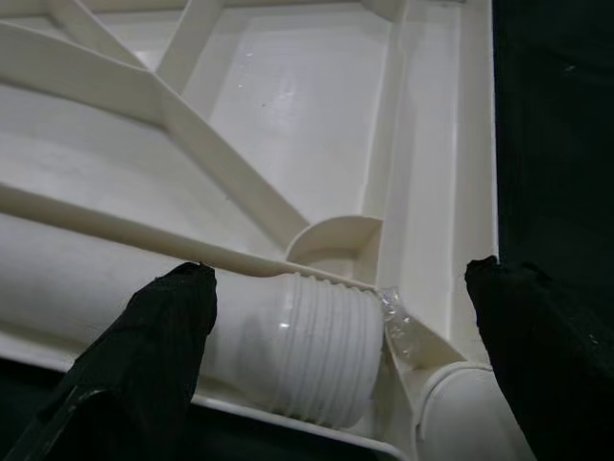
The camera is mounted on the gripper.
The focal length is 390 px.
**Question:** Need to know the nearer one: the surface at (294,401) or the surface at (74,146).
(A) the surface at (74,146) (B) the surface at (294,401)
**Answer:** (B) the surface at (294,401)

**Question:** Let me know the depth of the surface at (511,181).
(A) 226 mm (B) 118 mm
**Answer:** (A) 226 mm

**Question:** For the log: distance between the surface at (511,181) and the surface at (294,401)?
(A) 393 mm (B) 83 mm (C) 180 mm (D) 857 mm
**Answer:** (C) 180 mm

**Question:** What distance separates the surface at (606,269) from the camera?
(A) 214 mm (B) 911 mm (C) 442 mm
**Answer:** (A) 214 mm

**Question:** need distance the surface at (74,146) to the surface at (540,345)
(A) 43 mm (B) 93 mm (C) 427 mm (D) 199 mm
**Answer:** (D) 199 mm

